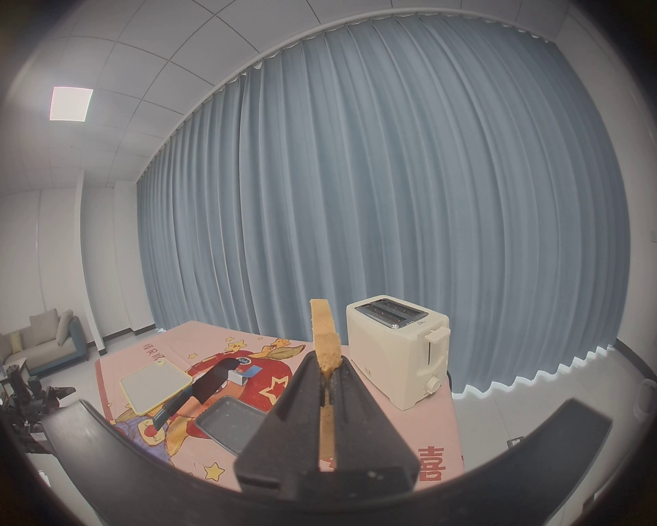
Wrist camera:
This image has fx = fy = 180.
### The toaster at column 396, row 348 — depth (m)? Digits only.
0.270

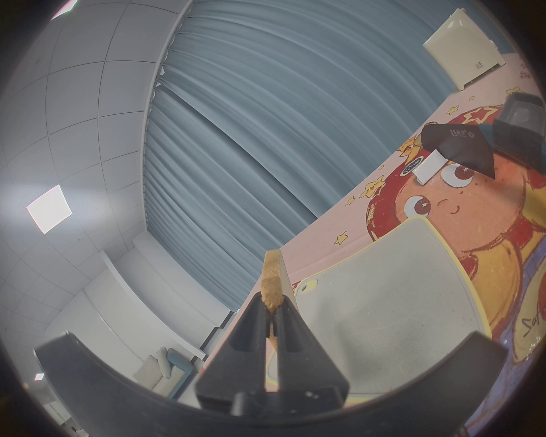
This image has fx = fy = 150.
### The bread at column 273, row 278 — depth (m)? Digits only.
0.091

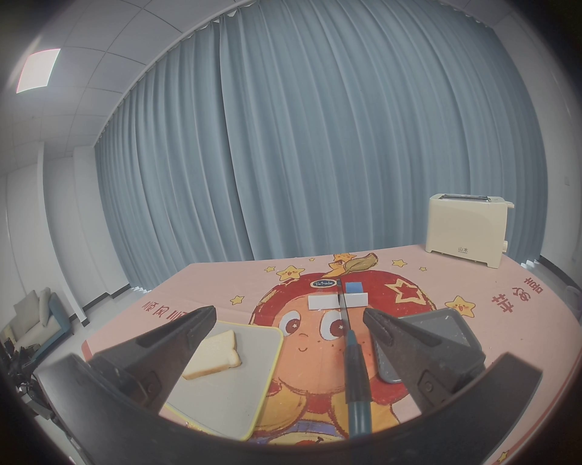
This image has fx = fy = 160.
### The spot at column 373, row 317 — depth (m)? Digits only.
0.085

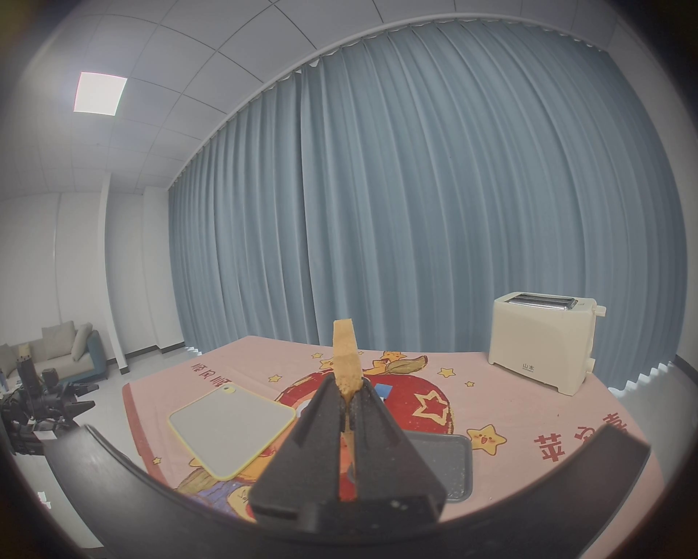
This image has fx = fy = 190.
### The bread at column 345, row 358 — depth (m)? Digits only.
0.090

